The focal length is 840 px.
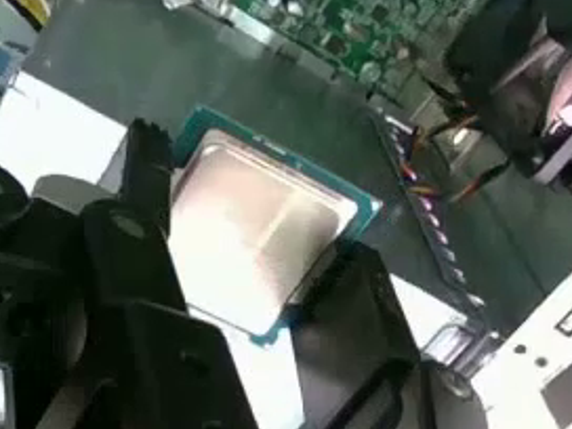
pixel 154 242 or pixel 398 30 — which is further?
pixel 398 30

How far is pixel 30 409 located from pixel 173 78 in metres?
0.16

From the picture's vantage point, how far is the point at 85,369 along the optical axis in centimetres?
9.4

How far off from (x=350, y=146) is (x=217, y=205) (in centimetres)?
15.9

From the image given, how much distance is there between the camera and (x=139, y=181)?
0.13 metres

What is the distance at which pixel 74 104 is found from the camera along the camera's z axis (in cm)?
19.3

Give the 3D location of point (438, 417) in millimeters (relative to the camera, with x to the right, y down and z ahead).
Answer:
(20, 27, 114)

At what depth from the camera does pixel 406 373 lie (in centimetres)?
12.7

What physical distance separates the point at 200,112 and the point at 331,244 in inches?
1.31

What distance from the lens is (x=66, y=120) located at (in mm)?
195

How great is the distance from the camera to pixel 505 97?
0.857ft

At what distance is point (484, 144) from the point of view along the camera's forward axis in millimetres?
310

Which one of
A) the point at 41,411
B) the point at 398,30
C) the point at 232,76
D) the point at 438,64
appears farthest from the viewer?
the point at 398,30

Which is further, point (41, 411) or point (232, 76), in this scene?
point (232, 76)

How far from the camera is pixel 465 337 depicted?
0.761ft

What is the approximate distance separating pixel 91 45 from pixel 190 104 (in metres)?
0.03

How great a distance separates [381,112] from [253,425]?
28.5 centimetres

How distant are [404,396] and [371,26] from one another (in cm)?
23.5

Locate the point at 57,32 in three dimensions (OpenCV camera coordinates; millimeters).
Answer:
(-61, -49, 222)

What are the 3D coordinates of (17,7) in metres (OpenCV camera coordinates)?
(-0.100, -0.077, 0.307)

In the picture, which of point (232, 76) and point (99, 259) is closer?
point (99, 259)

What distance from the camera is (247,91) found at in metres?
0.28

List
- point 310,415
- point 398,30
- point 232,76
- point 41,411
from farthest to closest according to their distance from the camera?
point 398,30 → point 232,76 → point 310,415 → point 41,411
